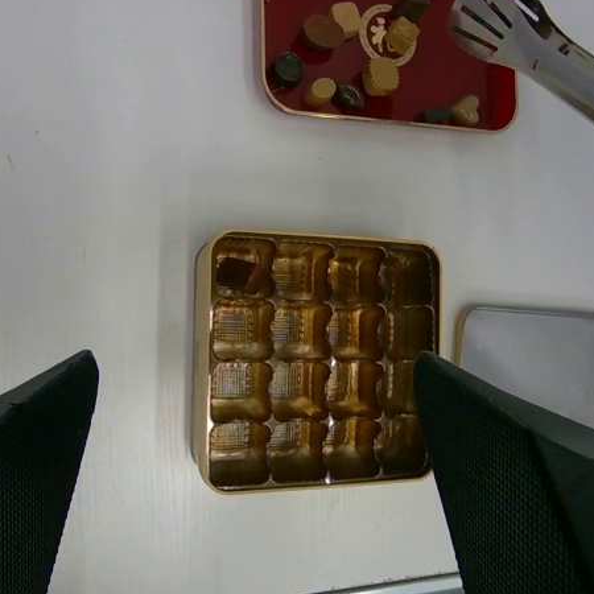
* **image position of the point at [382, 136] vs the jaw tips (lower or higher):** higher
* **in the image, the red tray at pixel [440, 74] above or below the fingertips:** above
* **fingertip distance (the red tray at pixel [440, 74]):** 414 millimetres
